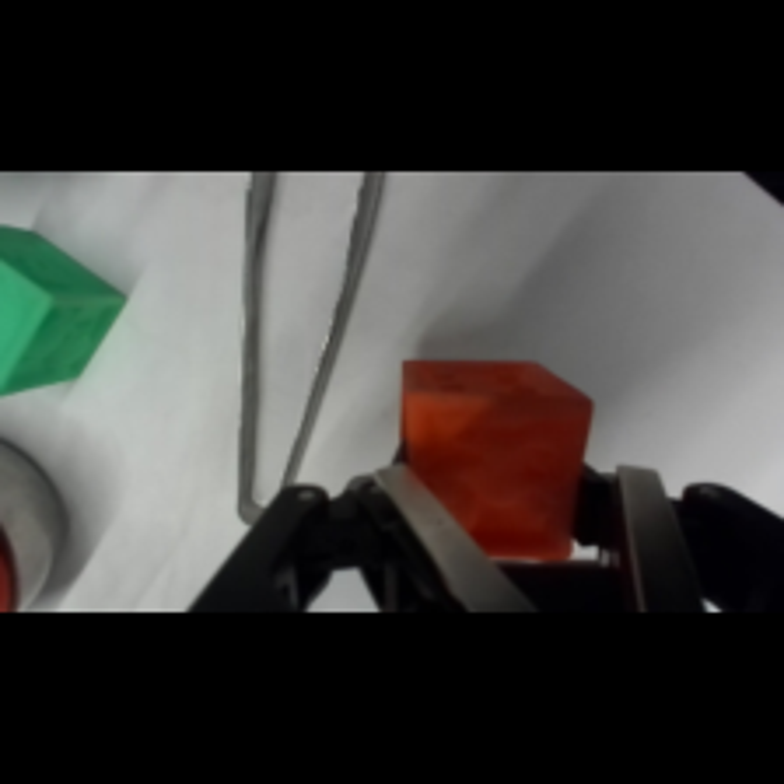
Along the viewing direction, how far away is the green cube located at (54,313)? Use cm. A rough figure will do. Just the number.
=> 18
